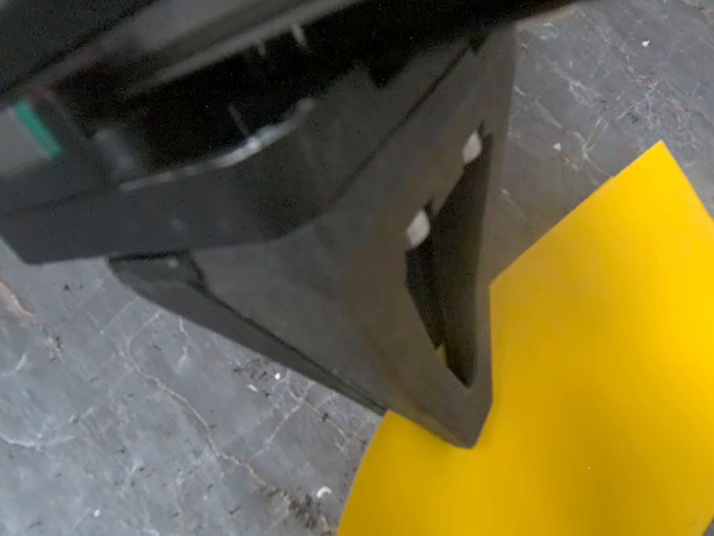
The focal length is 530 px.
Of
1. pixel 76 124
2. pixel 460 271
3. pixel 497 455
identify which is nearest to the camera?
pixel 76 124

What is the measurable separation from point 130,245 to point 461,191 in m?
0.059

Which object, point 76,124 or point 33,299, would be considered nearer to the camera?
point 76,124

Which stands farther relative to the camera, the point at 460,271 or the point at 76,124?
the point at 460,271

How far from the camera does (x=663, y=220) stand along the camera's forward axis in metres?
0.189

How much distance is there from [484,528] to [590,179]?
0.132 m

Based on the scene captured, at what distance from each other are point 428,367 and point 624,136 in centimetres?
17.2

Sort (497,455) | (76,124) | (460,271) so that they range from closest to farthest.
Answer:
(76,124) → (460,271) → (497,455)

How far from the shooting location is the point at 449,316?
0.370 ft

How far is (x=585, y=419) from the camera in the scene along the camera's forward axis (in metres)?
0.149

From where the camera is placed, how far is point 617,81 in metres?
0.224

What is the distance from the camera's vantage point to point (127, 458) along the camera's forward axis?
0.141 metres

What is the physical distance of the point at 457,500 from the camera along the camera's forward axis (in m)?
0.130

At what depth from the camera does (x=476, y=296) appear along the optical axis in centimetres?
10.8

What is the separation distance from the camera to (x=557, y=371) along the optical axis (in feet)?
0.506

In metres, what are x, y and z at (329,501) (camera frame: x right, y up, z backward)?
(-0.007, -0.060, -0.141)

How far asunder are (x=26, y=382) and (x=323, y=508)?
8.4 cm

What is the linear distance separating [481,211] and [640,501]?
0.104m

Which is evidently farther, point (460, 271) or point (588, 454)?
point (588, 454)

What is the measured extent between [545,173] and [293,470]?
135 mm

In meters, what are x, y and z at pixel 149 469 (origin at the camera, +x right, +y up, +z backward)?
(-0.053, -0.050, -0.140)

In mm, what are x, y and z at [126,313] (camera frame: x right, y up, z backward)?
(-65, -13, -157)

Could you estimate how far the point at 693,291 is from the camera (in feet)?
0.578
